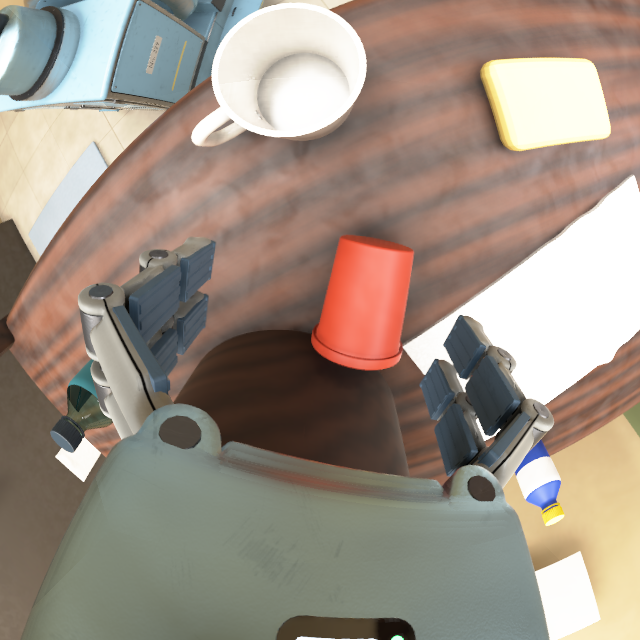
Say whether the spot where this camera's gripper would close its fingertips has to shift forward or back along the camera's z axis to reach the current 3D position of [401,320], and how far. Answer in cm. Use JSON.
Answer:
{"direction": "forward", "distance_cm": 8.6}

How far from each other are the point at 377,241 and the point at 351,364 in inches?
3.80

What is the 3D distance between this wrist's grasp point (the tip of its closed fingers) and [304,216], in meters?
0.136

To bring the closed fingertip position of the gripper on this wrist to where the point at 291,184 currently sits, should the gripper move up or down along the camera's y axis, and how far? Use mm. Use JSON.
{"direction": "up", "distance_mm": 112}

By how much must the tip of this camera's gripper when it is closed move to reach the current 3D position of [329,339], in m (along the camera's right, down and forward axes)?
(0.003, 0.015, 0.088)

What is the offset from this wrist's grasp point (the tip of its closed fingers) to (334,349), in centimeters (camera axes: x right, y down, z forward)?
(0.7, 2.2, 8.5)

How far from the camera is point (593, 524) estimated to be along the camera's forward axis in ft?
2.145

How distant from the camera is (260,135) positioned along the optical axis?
0.719ft

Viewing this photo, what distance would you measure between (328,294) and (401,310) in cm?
5.7

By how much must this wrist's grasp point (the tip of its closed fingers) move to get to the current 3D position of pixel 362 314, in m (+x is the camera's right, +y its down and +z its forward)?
(0.026, -0.004, 0.070)

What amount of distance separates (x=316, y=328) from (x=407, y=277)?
91 mm

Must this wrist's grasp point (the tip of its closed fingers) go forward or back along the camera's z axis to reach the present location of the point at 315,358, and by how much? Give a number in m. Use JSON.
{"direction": "forward", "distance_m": 0.112}

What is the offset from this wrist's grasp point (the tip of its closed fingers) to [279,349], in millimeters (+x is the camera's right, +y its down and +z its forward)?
(-39, 25, 116)

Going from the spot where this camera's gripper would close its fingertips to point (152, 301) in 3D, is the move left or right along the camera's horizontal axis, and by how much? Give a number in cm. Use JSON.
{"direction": "left", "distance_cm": 5.7}

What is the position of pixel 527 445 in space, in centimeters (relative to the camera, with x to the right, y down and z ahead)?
(6.6, 4.0, 7.7)

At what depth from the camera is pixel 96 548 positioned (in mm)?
25

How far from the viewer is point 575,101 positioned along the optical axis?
0.148 meters

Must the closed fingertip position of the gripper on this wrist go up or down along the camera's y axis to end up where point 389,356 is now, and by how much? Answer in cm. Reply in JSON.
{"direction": "down", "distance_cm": 2.8}

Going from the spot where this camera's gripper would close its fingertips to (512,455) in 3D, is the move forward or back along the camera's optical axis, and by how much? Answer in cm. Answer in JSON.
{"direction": "back", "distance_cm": 8.1}

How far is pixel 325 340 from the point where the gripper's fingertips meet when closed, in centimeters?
9.3
